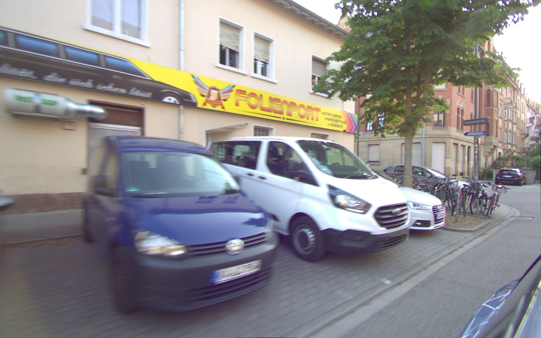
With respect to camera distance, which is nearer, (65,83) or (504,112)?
(65,83)

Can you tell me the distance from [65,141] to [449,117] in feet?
102

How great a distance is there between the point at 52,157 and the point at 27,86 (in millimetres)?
1643

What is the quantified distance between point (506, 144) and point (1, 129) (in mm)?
57238

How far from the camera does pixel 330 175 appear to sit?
430 cm

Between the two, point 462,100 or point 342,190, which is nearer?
point 342,190

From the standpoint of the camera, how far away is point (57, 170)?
6837 mm

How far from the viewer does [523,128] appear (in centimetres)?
5352

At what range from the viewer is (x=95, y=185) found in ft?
10.4

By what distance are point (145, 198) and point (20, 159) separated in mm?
5607

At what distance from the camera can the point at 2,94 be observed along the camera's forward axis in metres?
6.16

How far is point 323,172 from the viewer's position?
435 cm

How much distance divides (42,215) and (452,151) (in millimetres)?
31523

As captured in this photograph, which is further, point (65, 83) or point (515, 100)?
point (515, 100)

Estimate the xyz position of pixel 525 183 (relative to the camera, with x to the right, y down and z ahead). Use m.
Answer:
(22.64, 1.52, 24.47)

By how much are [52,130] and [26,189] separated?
144 centimetres

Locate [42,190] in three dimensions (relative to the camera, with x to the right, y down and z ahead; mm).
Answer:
(-5454, 575, 6798)

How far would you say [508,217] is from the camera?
8.59 m

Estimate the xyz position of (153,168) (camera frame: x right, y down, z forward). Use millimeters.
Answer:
(-2106, 47, 5188)

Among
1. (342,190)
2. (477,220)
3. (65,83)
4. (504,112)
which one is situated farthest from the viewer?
(504,112)

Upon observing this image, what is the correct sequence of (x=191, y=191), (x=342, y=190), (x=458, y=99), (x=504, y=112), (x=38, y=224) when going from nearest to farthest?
(x=191, y=191) < (x=342, y=190) < (x=38, y=224) < (x=458, y=99) < (x=504, y=112)

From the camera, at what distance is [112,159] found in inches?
183

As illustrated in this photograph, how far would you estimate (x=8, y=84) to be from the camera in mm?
6248
